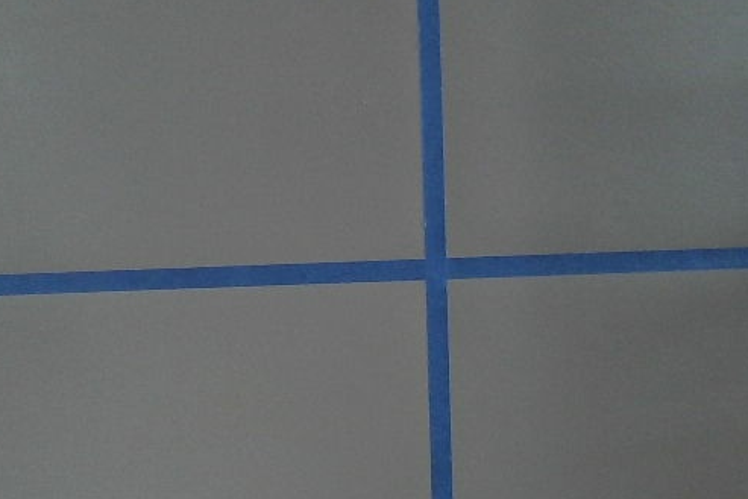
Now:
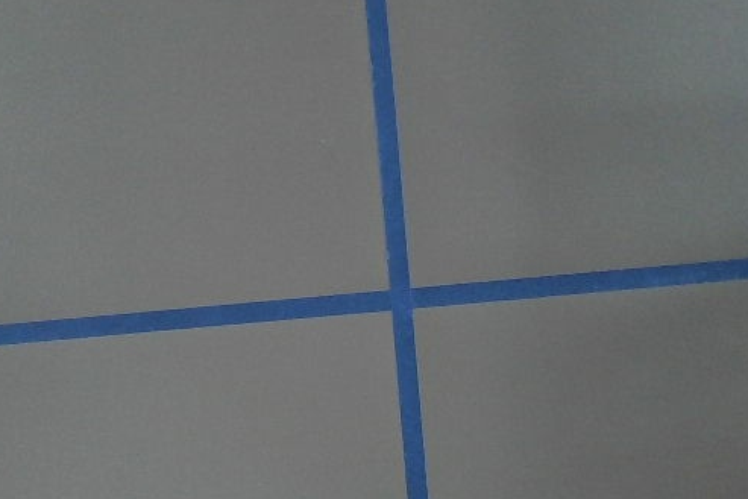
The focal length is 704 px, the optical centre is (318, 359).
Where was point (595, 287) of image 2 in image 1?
[636, 267]
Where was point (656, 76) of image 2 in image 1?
[711, 52]
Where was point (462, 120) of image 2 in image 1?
[508, 87]
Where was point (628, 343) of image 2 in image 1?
[667, 327]
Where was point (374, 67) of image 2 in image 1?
[421, 27]
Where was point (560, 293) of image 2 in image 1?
[600, 271]
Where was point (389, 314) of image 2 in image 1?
[422, 284]
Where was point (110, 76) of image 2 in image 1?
[148, 23]
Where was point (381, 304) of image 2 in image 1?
[415, 272]
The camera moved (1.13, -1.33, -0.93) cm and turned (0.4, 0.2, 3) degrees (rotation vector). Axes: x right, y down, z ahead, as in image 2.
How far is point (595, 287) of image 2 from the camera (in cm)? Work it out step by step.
In image 1: (636, 267)
Lens distortion: small
Without the rotation = (636, 267) rotated by (-0.4, -0.2, -3) degrees = (628, 256)
Disparity in x = 628 - 595 = 33 px
Pixels from centre = 628 - 318 = 310 px
Depth = (focal length × move right - pixels from centre × move ahead) / disparity = (704 × 1.13 - 310 × (-0.93)) / 33 = (795.52 - (-288.3)) / 33 = 1083.82 / 33 = 32.8 cm
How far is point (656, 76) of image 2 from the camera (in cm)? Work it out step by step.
In image 1: (711, 52)
Lens distortion: small
Without the rotation = (711, 52) rotated by (-0.4, -0.2, -3) degrees = (690, 38)
Disparity in y = 38 - 76 = -38 px
Pixels from centre = 38 - 359 = -321 px
Depth = (focal length × move down - pixels from centre × move ahead) / disparity = (704 × (-1.33) - (-321) × (-0.93)) / (-38) = (-936.32 - 298.53) / (-38) = -1234.85 / (-38) = 32.5 cm
